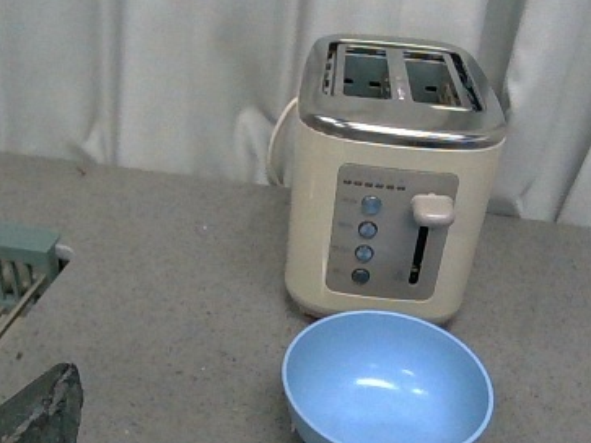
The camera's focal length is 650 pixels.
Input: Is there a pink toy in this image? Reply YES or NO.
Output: NO
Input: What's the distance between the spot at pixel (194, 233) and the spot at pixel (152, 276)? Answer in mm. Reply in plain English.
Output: ~84mm
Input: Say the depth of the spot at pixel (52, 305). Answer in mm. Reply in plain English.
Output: Estimated at 549mm.
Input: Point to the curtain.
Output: (91, 15)
